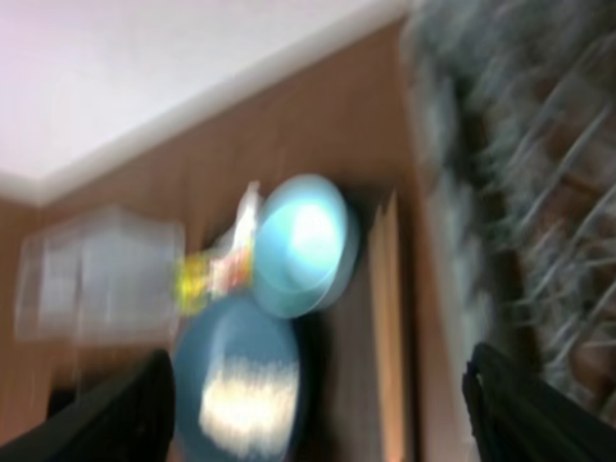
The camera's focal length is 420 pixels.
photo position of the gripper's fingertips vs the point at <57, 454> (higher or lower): Higher
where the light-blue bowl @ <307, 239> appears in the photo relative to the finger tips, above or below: Above
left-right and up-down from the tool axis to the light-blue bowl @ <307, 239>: Left: 0.4 in / down: 5.2 in
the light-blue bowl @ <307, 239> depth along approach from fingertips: 13.6 in
